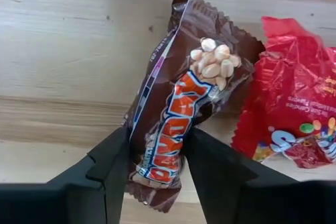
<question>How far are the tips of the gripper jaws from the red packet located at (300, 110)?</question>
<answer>Approx. 59 millimetres</answer>
